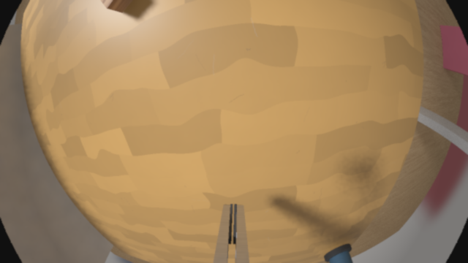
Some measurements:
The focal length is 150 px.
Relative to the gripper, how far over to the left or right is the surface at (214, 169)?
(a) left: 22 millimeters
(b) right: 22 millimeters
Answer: a
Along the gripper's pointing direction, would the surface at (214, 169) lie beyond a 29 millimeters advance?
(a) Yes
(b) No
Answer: a
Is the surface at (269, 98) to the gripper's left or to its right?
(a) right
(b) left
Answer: a
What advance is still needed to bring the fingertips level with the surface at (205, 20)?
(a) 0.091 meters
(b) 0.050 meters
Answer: b
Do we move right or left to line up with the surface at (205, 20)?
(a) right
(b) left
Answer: b
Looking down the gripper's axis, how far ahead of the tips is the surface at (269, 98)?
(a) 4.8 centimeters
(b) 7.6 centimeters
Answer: a
